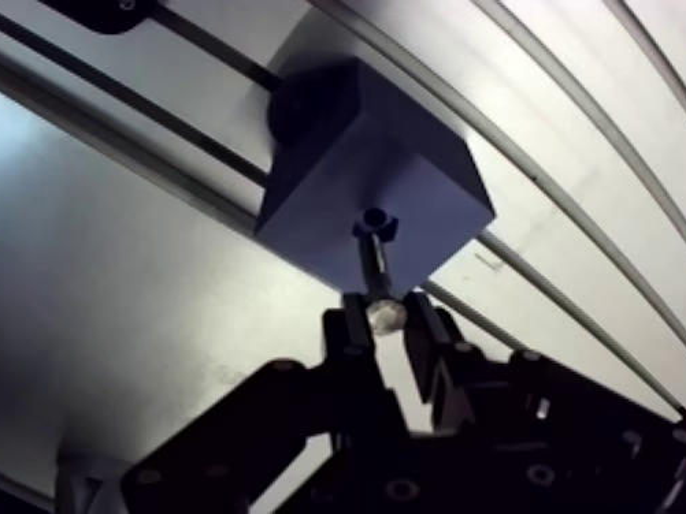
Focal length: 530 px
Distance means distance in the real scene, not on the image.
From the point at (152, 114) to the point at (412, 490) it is 9.6 in.
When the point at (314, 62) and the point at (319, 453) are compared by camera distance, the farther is the point at (319, 453).
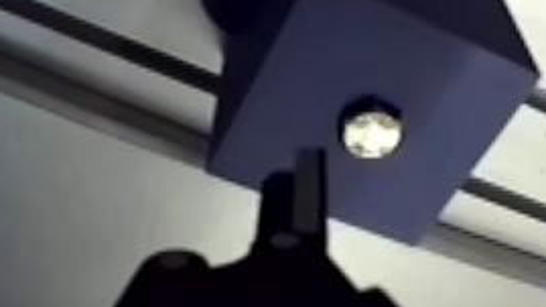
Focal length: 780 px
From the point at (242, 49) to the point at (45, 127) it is 3.7 in.
